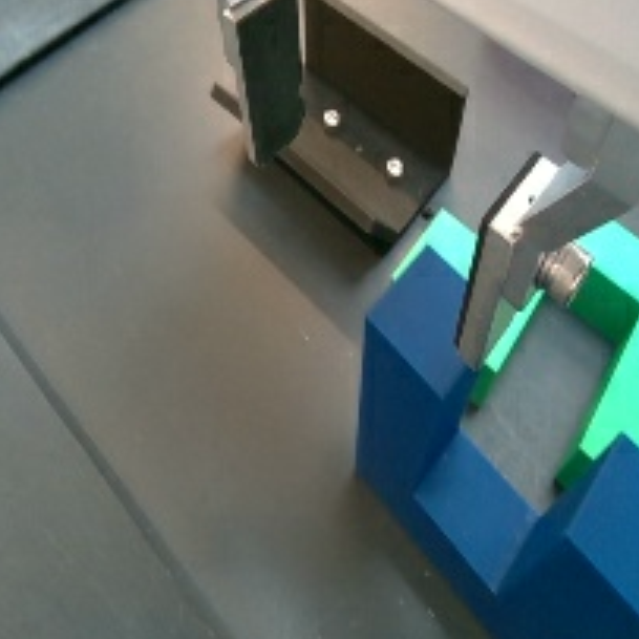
how much farther point <193, 435> is than point <256, 612> (m): 0.03
distance from camera to point <533, 530> (m): 0.18
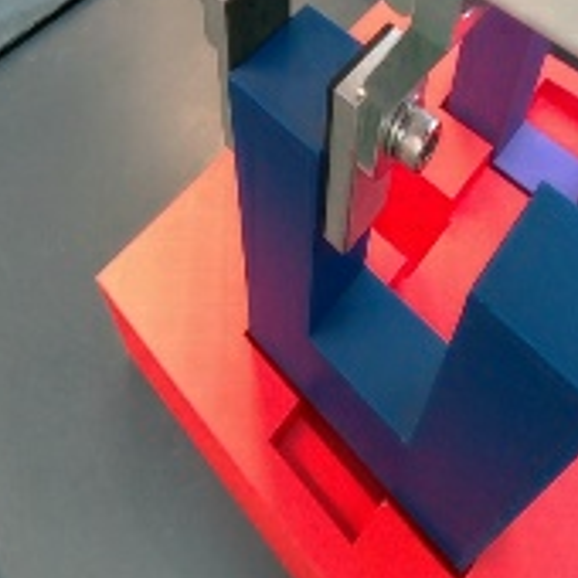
how much farther point <151, 198> is than point <22, 457> (m): 0.06
distance from camera to point <45, 572> (m): 0.23
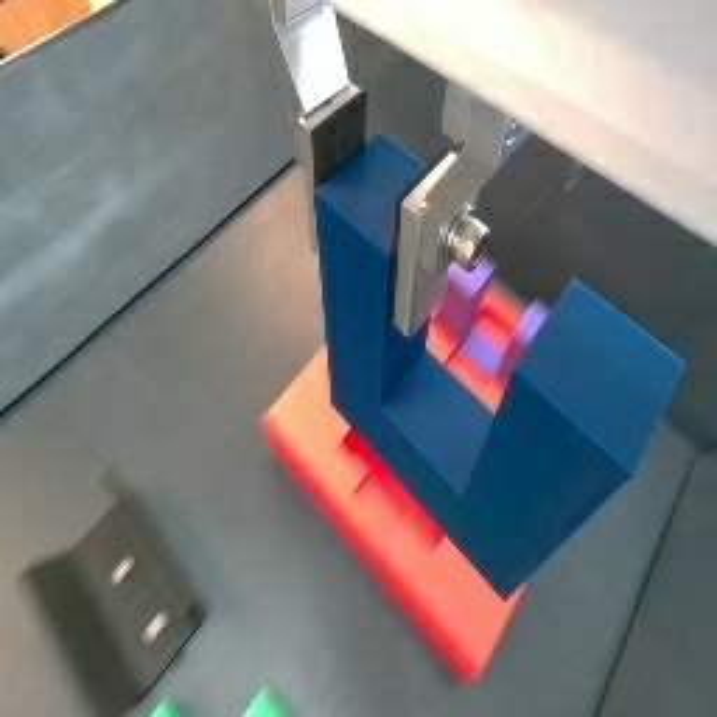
how much farther point <93, 119> is than point <385, 418> (m): 0.30
distance from camera to point <432, 642> (m): 0.37
